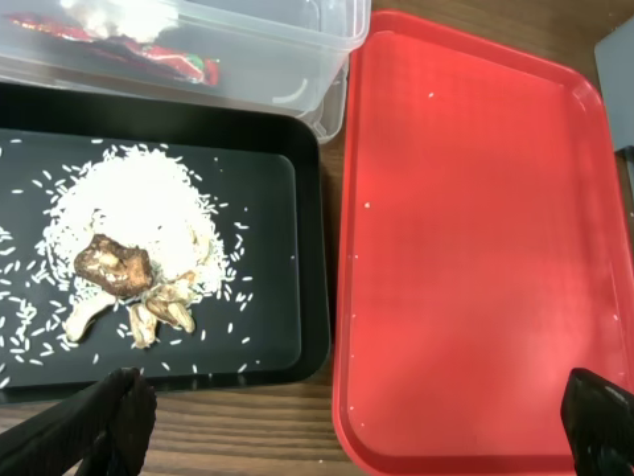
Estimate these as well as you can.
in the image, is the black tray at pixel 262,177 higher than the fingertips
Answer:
yes
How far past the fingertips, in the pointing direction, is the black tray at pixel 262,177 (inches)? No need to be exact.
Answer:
10
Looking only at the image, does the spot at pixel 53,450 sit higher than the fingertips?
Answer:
no
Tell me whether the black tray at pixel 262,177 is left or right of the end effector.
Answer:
left
